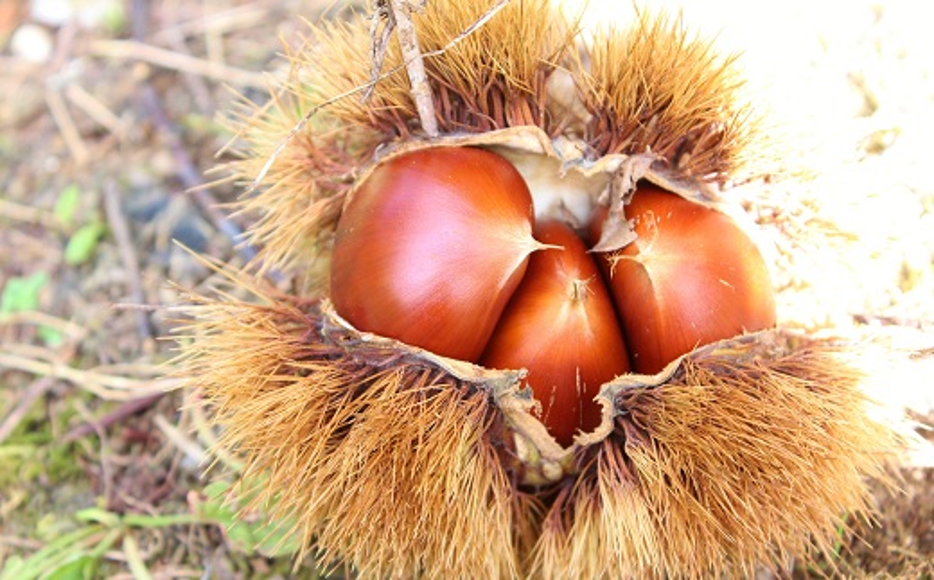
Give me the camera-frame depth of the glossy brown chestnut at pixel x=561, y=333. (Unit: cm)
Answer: 17.3 cm
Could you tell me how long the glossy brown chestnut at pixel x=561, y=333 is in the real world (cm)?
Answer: 3.1 cm
